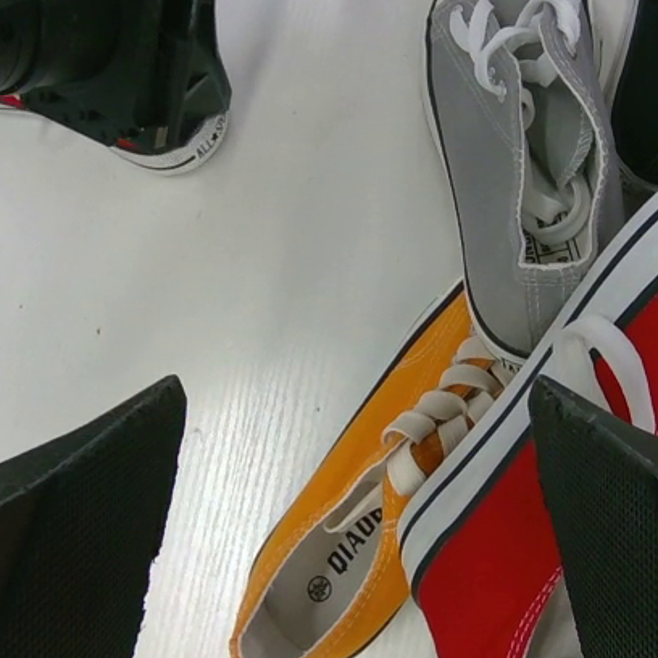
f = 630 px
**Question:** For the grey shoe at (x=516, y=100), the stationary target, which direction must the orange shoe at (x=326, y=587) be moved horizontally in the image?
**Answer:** right

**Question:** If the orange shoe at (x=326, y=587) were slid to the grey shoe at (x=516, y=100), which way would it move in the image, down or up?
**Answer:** up

